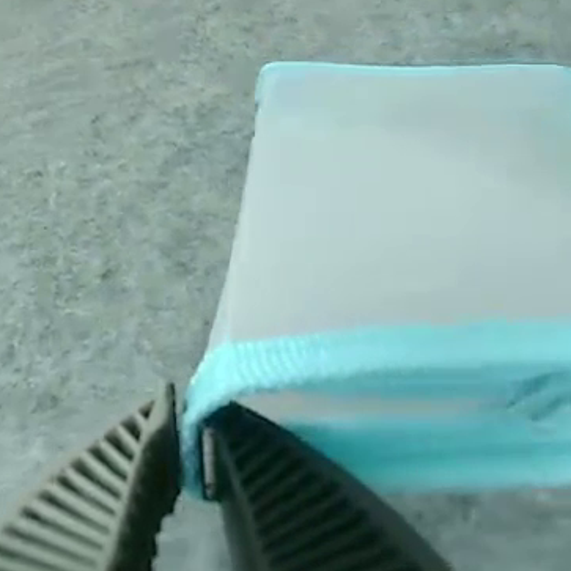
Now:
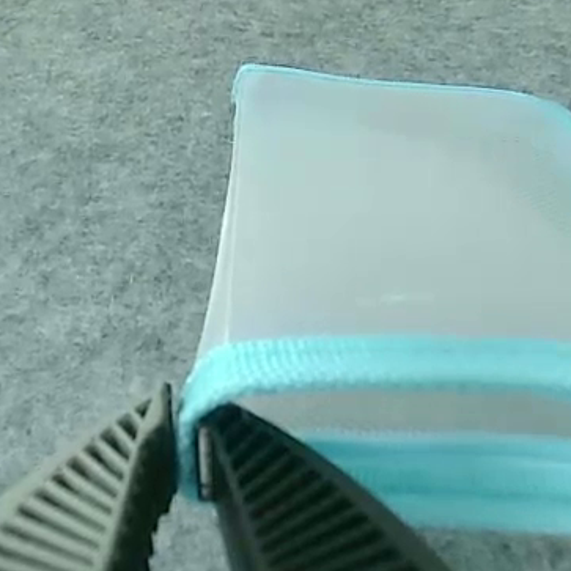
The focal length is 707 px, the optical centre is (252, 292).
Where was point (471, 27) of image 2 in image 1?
[301, 18]
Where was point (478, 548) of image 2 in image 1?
hidden
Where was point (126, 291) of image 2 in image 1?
[15, 358]
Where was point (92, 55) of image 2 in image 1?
out of view
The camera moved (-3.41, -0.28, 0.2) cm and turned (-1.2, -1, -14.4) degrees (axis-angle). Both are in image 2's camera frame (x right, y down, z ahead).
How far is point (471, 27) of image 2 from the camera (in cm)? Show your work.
Match in image 1: (301, 18)
Lens distortion: small
Corrected for the turn = (301, 18) rotated by (1.2, 1, 14.4) degrees = (383, 23)
Parallax in x = 383 - 471 = -88 px
Pixels from centre = 383 - 252 = 131 px
Depth = (focal length * move right - pixels from centre * move ahead) / parallax = (707 * (-3.41) - 131 * 0.2) / (-88) = (-2410.87 - 26.2) / (-88) = -2437.07 / (-88) = 27.7 cm
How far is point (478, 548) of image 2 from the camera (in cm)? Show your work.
Match in image 1: hidden, so can't triangulate
Depth ~ 18.4 cm
